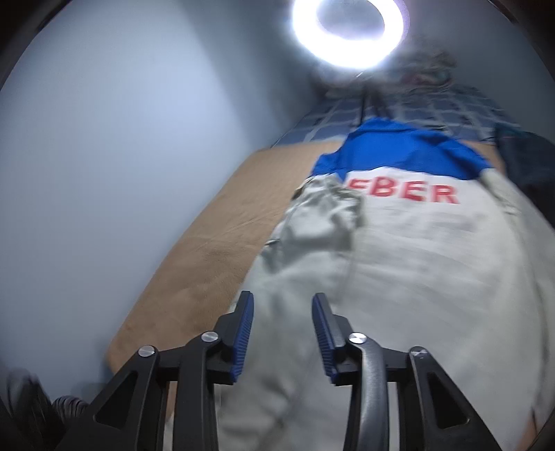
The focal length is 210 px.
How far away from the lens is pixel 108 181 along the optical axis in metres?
0.311

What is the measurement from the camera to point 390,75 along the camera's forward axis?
66.4cm

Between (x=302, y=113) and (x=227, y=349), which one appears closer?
(x=227, y=349)

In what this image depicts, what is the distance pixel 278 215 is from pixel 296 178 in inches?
4.70

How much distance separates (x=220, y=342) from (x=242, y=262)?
10.99 inches

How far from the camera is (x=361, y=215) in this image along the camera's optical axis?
28.5 centimetres

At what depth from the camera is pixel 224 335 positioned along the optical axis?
0.080 meters

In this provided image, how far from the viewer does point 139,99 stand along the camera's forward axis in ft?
1.024

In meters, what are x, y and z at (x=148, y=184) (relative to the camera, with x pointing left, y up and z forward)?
(0.286, 0.118, 0.400)

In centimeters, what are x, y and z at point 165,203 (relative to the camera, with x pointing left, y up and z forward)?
(26.3, 8.0, 45.1)

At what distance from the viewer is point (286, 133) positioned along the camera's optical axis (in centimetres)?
75.5

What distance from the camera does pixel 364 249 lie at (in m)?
0.258

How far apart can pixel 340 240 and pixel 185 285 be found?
290 mm

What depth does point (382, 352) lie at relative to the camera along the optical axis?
63 mm

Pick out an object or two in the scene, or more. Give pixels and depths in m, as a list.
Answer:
- blue checked cover [398, 107]: 0.598 m
- pale wall [121, 173]: 0.335 m
- tan cloth [215, 243]: 0.419 m

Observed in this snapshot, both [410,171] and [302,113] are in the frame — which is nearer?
[410,171]

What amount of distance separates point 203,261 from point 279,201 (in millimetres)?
192

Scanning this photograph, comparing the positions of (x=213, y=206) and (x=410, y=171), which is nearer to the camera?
(x=410, y=171)
